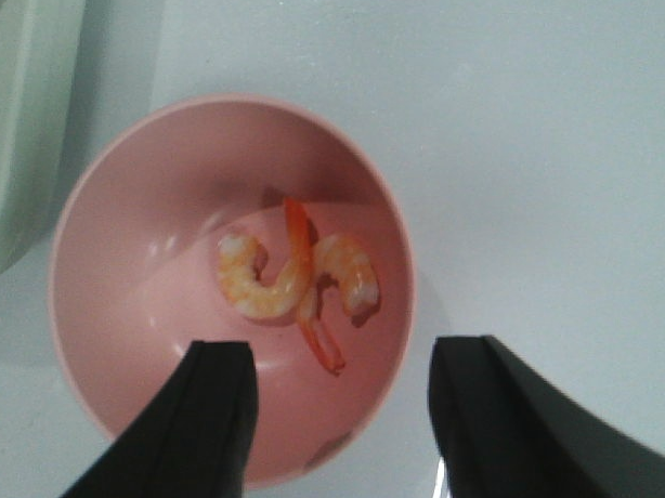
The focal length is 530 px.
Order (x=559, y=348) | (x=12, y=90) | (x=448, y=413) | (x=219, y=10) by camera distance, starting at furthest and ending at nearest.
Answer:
(x=219, y=10)
(x=559, y=348)
(x=12, y=90)
(x=448, y=413)

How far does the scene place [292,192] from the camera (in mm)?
224

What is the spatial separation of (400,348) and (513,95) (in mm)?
125

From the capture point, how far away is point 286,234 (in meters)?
0.231

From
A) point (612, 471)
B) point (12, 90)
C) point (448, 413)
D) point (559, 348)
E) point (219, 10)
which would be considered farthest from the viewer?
point (219, 10)

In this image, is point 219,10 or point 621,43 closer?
point 621,43

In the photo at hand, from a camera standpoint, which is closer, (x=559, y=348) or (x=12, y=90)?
(x=12, y=90)

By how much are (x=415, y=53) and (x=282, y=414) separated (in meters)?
0.163

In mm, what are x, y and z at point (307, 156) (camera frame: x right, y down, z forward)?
(-10, -36, 204)

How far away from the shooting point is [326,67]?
242 millimetres

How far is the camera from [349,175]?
0.645 feet

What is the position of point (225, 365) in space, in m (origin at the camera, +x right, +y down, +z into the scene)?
(-0.022, 0.024, 0.110)

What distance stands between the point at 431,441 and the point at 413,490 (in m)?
0.024

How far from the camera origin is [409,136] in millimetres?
236

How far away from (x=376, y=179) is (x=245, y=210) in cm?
7.3

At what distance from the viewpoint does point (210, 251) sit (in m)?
0.237

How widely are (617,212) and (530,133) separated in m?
0.049

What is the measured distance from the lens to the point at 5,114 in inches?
8.03

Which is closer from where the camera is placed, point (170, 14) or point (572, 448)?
point (572, 448)

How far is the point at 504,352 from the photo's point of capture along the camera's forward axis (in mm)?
109

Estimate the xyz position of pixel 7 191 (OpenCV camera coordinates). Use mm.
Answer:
(-125, -22, 206)

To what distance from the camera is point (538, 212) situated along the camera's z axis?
0.750 feet

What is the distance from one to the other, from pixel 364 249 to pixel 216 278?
0.233ft
